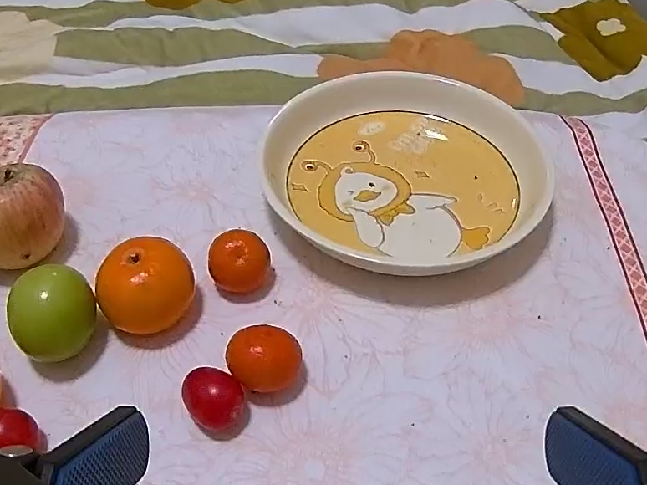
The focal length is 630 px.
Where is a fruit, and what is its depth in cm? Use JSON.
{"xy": [212, 401], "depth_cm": 30.5}
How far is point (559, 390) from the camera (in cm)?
33.4
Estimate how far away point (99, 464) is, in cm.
10.7
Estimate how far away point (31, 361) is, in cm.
34.1
